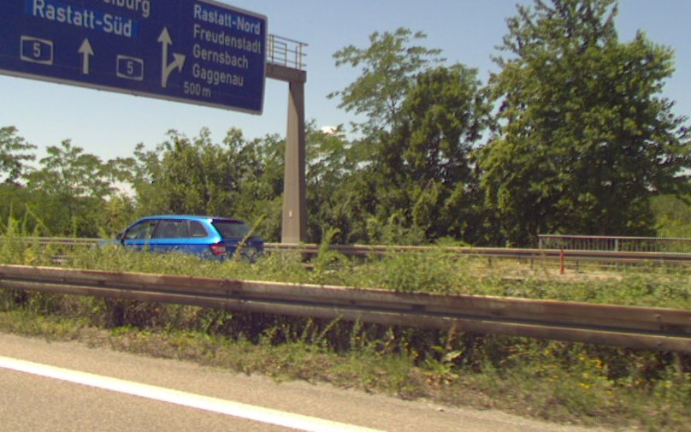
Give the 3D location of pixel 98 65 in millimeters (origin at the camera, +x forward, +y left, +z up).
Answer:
(24210, 7219, 4290)

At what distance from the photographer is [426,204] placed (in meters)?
31.9

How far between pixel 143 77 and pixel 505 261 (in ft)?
44.1

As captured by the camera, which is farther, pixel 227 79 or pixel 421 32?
pixel 421 32

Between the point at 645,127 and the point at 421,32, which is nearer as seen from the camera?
the point at 645,127

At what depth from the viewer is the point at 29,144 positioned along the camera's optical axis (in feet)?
190

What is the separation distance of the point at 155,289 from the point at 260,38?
22563 millimetres

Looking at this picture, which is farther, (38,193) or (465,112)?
(38,193)

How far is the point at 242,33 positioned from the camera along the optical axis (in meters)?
29.6

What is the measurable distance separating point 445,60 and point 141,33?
13.3 metres

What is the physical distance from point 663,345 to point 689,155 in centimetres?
2376

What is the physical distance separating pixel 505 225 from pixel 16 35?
1823 centimetres

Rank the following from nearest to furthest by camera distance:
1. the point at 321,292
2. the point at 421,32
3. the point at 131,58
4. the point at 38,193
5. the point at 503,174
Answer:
1. the point at 321,292
2. the point at 131,58
3. the point at 503,174
4. the point at 421,32
5. the point at 38,193

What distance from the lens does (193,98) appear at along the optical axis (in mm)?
27646

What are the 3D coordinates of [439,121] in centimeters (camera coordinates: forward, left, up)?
(3235, -336, 341)

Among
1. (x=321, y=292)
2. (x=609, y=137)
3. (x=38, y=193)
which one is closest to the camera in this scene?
(x=321, y=292)

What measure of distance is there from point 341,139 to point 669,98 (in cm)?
1284

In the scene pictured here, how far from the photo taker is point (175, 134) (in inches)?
1675

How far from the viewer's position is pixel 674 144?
1120 inches

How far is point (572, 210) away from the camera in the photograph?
31.4m

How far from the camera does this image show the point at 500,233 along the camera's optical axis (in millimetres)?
32035

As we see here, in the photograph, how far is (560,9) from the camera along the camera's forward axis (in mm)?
30345

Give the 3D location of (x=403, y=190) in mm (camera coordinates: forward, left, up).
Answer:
(33445, -2127, 952)
